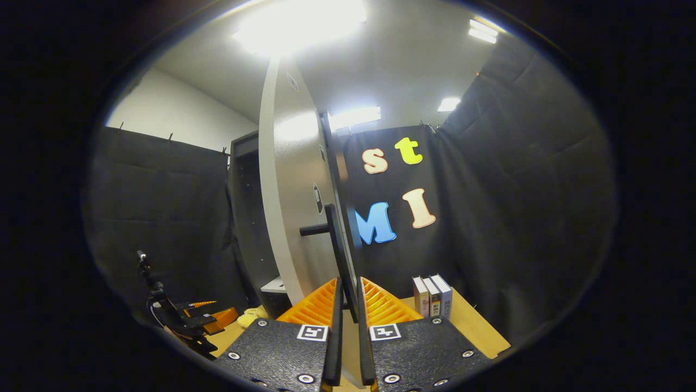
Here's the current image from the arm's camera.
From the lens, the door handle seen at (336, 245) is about 12.6 cm away.
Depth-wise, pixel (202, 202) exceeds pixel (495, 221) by 20.7 cm.
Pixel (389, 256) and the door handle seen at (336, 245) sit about 108.7 cm from each other.
